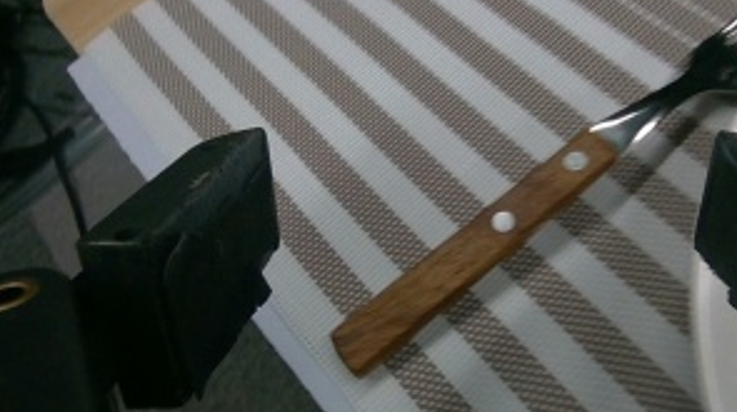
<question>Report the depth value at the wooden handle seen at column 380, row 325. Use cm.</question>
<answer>It's about 15.0 centimetres away.</answer>
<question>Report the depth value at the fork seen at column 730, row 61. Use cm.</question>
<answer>It's about 18.1 centimetres away.</answer>
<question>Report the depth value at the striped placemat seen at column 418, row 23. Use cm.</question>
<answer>It's about 21.3 centimetres away.</answer>
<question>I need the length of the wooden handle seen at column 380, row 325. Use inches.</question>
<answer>Maybe 3.7 inches.</answer>
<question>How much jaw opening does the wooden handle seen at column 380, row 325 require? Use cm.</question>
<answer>1.3 centimetres</answer>
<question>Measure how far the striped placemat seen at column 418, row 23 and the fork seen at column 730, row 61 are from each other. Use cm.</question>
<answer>11.4 centimetres</answer>
